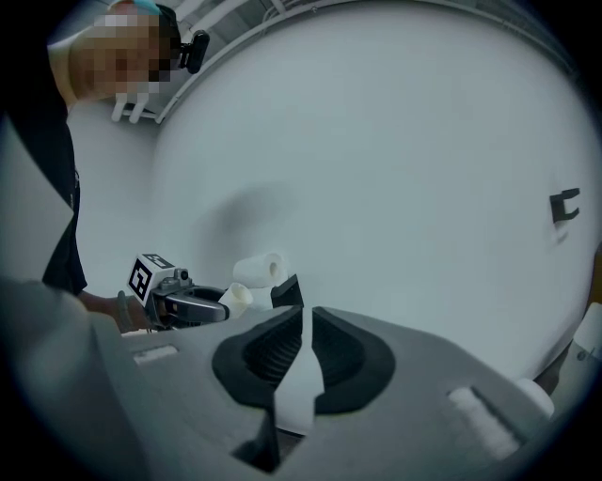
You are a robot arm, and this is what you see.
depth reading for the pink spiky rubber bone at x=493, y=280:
Not in this picture.
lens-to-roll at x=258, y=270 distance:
33.6 cm.
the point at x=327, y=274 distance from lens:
36.2 cm.
